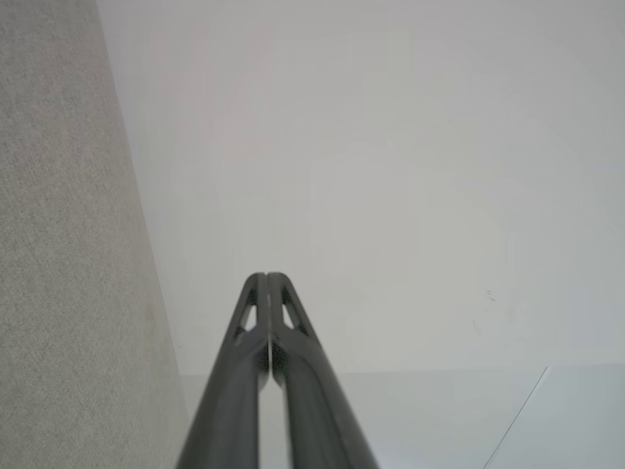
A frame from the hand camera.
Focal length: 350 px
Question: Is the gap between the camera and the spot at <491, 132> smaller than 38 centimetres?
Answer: No

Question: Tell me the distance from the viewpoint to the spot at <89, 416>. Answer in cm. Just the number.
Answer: 25.6

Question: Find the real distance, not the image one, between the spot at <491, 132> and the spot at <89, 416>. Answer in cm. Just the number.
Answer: 54.9

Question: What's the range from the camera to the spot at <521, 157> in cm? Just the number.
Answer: 51.7

